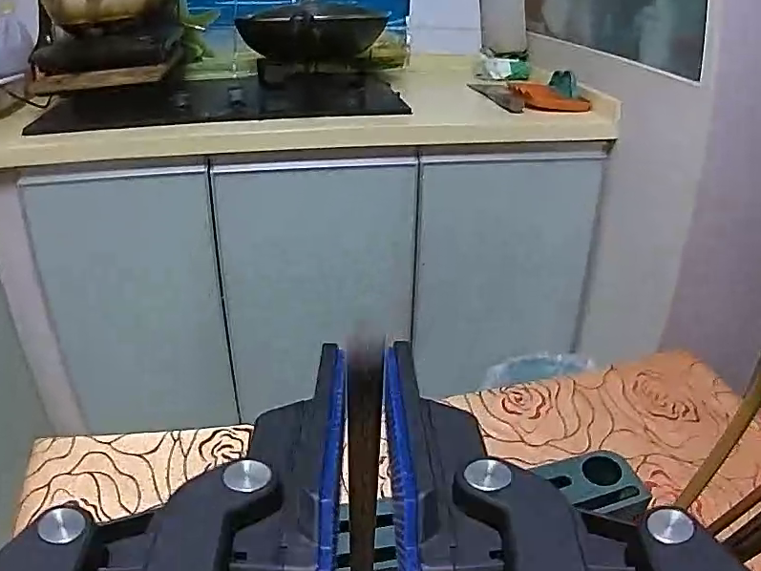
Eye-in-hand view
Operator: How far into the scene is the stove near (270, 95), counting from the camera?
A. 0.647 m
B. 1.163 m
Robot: B. 1.163 m
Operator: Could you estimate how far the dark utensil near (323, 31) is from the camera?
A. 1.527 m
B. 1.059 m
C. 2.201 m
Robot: B. 1.059 m
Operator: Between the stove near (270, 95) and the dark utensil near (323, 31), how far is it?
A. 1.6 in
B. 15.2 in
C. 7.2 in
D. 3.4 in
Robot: C. 7.2 in
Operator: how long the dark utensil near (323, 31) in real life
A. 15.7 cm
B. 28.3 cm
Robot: B. 28.3 cm
